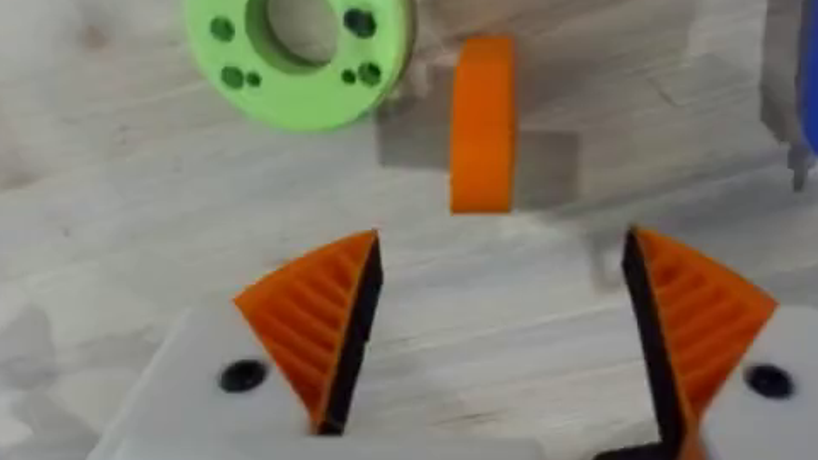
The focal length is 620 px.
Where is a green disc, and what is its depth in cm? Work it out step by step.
Pixel: (304, 96)
Edges: (186, 23), (413, 23)
Span in pixels = 413 - 186 = 227 px
Physical span ~ 9.1 cm
Depth = focal length * physical span / span in pixels = 620 * 9.1 / 227 = 24.9 cm
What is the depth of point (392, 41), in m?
0.245
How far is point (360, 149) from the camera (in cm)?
28.9
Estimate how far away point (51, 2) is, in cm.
26.7
